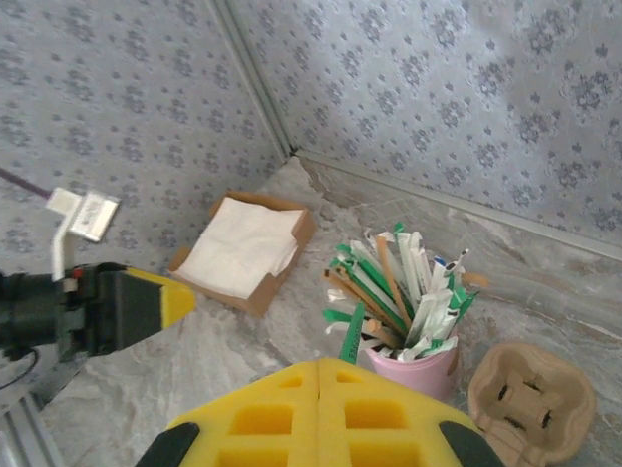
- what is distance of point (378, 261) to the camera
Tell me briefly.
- 407 mm from the camera.
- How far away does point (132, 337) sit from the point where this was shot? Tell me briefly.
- That's 298 mm.
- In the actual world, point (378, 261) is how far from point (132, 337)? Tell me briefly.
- About 240 mm, straight-line.
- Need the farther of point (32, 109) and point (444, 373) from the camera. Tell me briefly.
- Point (32, 109), it's more distant.
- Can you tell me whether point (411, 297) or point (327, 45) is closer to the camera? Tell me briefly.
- Looks like point (411, 297).
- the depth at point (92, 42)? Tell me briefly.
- I'd estimate 600 mm.
